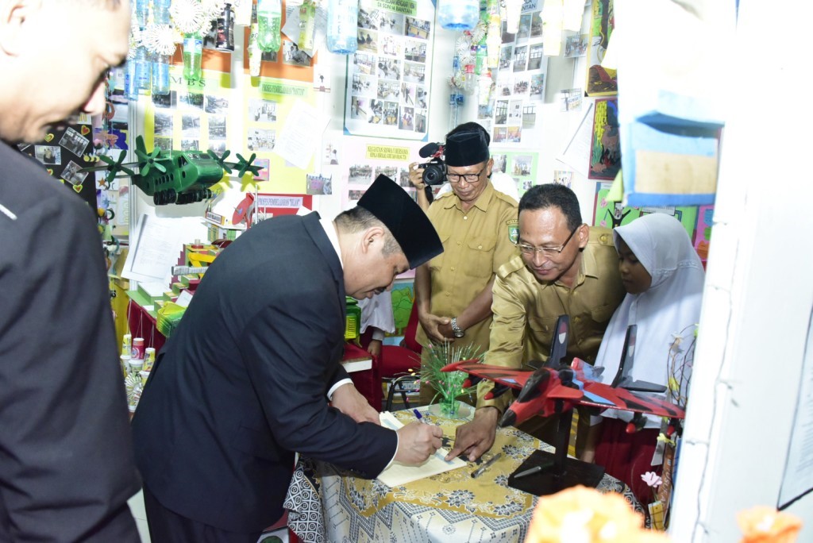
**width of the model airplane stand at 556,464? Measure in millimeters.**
208 millimeters

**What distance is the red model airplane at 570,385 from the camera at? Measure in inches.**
66.0 inches

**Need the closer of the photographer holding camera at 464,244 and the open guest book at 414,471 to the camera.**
The open guest book

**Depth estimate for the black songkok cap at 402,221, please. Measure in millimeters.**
1875 millimeters

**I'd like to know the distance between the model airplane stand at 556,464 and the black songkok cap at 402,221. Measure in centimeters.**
64.9 centimeters

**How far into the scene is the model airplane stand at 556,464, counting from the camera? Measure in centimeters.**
188.4 centimeters

